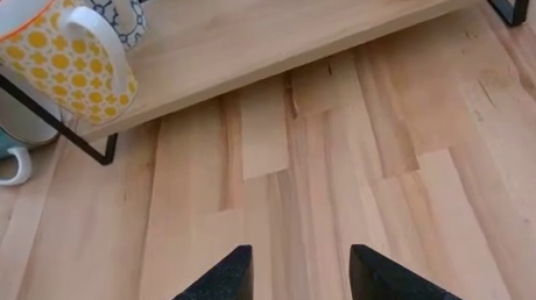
Query: is the light blue mug at (115, 9) on the right of the claw?
a: No
b: Yes
Result: a
Query: Robot gripper question: is the white handle at (18, 151) more than 40 inches from the fingertips in a straight line?
a: No
b: Yes
Result: a
Query: Would advancing the gripper 20 inches along its pointing direction carry the fingertips beyond the point level with the light blue mug at (115, 9)?
a: No
b: Yes
Result: b
Query: On screen, must the white handle at (18, 151) move down or up to reach the light blue mug at (115, 9)?
a: down
b: up
Result: b
